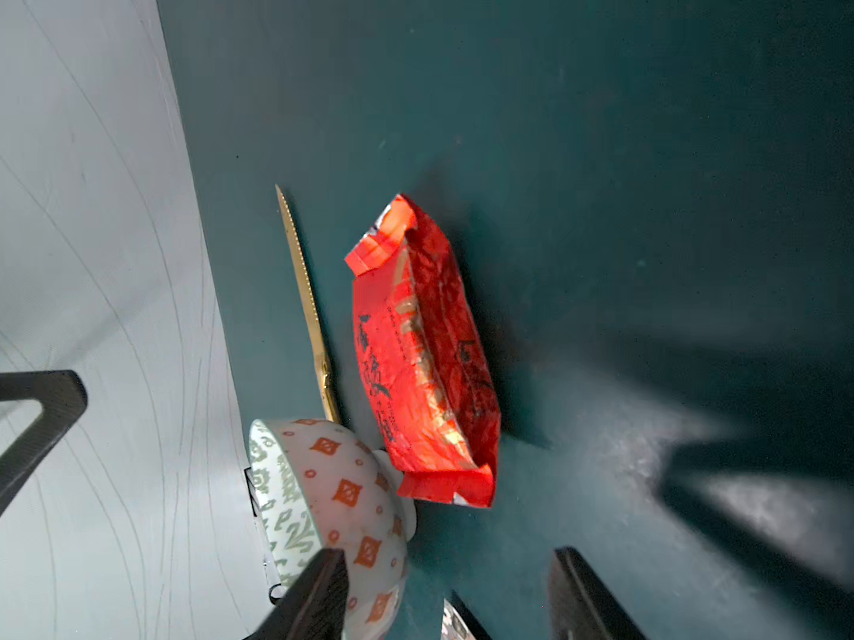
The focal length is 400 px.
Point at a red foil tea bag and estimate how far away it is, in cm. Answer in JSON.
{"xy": [426, 377], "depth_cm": 12.3}
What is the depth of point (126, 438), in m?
0.503
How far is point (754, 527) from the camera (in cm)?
8.6
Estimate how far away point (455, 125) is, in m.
0.133
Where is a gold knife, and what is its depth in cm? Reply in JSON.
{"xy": [287, 216], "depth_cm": 25.5}
